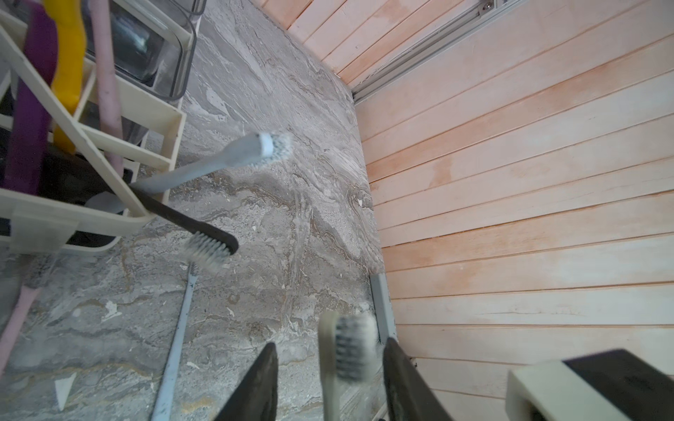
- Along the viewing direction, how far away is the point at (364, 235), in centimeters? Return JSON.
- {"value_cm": 53.9}
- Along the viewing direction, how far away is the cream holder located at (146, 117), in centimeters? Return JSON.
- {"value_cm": 14.2}
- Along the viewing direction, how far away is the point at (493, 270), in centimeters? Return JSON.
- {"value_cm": 53.6}
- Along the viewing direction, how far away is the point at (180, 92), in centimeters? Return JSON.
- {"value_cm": 15.3}
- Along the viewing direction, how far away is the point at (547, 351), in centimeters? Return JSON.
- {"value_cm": 48.2}
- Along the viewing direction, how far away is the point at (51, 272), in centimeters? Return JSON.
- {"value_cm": 16.5}
